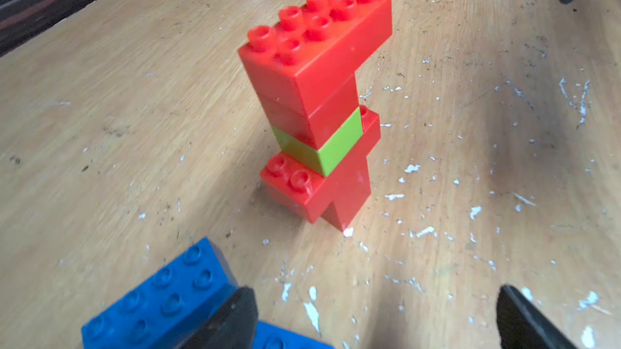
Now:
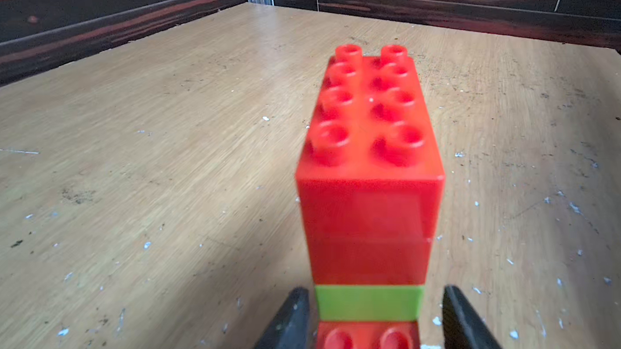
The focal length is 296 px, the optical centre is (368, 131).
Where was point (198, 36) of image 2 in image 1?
out of view
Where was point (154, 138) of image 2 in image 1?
[163, 79]
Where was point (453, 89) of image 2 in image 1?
[425, 1]
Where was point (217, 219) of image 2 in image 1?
[231, 134]
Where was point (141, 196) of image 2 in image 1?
[167, 125]
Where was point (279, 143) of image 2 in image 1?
hidden
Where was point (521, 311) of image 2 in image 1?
[463, 167]
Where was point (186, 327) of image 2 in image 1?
[225, 203]
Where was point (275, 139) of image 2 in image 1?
hidden
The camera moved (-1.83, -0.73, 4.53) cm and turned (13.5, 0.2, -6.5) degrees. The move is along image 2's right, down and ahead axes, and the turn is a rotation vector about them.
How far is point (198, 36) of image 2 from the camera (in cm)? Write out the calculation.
Match in image 1: out of view, so can't triangulate
Estimated depth ≈ 45.7 cm
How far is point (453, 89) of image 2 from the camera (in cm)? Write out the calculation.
Match in image 1: (425, 1)
Lens distortion: small, but non-square pixels can throw off triangulation
Estimated depth ≈ 34.4 cm
